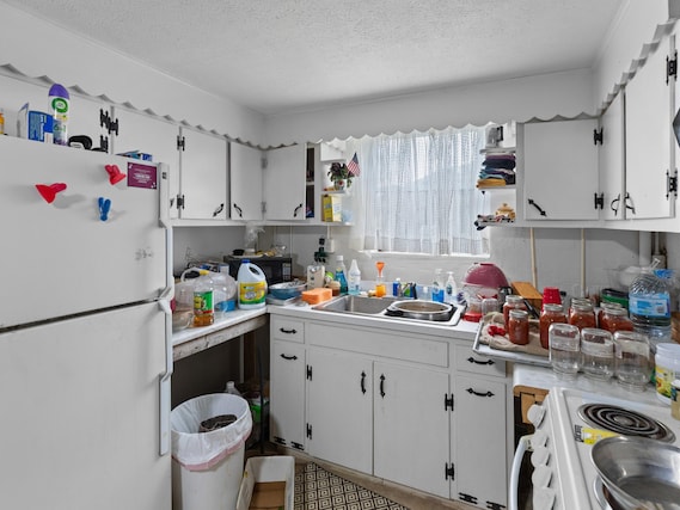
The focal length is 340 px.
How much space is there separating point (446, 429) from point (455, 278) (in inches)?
38.5

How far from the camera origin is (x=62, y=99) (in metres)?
1.21

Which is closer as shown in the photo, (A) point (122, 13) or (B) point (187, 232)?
(A) point (122, 13)

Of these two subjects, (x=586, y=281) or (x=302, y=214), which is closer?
(x=586, y=281)

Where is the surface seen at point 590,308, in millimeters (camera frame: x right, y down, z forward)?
(1011, 216, 1319)

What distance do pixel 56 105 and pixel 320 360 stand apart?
164 centimetres

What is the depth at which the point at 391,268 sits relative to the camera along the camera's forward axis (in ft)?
8.25

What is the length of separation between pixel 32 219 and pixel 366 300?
1.78m

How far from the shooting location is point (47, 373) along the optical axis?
108cm

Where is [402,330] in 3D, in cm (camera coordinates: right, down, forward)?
(33, 40, 178)

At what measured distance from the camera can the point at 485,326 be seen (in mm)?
1558

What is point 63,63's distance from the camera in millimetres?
1578

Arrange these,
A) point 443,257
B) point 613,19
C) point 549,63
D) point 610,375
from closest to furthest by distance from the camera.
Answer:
point 610,375
point 613,19
point 549,63
point 443,257

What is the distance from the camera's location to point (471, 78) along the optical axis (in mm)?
1976

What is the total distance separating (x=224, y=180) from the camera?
2.36 m

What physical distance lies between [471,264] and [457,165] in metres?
0.68

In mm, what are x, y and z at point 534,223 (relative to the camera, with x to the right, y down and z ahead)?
(1096, -173, 1852)

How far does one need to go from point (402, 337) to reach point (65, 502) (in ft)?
4.71

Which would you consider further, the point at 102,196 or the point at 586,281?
the point at 586,281

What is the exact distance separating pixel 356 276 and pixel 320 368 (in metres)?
0.71

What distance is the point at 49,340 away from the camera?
1080 mm

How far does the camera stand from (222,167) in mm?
2360

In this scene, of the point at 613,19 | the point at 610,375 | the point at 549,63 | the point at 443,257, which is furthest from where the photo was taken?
the point at 443,257
